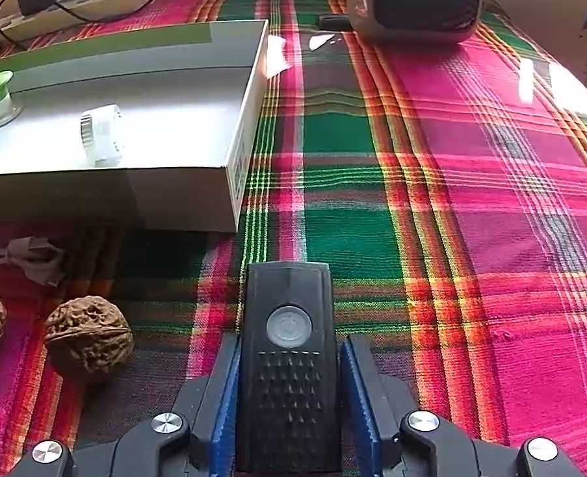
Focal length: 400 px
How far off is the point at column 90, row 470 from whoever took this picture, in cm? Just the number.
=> 6.5
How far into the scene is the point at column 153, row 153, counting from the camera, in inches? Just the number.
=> 7.6
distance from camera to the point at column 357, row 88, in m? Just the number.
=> 0.238
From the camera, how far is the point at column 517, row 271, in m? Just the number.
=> 0.147
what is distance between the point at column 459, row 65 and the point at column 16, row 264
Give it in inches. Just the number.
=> 12.5
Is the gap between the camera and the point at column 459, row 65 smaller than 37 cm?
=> Yep
